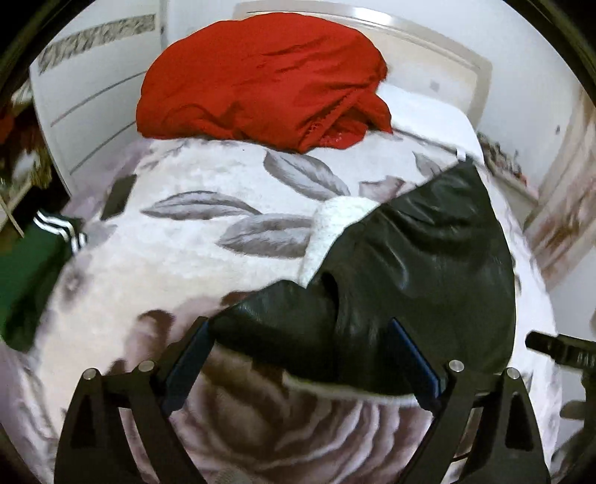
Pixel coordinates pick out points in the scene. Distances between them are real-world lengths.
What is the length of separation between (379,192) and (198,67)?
76.9cm

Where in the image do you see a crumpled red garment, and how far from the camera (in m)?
(261, 78), 0.596 m

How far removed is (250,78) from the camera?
1.952ft

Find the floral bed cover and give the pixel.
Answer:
(186, 253)

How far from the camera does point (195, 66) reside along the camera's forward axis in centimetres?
57.1

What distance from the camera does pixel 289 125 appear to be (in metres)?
0.60

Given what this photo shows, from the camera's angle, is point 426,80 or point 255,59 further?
point 426,80

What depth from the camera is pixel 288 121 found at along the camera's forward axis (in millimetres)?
597

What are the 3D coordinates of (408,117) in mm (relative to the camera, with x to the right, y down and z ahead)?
(501, -611, 836)

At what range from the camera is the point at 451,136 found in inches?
32.03

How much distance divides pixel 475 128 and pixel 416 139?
67.7cm

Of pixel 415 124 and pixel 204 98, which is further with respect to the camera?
pixel 415 124

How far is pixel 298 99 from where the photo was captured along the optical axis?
23.65 inches

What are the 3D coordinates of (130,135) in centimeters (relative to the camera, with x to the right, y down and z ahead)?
(-103.1, -70.7, 99.7)

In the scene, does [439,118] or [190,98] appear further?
[439,118]

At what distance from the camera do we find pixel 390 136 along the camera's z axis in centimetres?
79.4

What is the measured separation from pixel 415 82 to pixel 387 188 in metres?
0.89

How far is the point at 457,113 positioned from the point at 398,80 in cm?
37.7

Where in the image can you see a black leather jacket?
(421,268)

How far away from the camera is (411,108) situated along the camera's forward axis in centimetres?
86.7
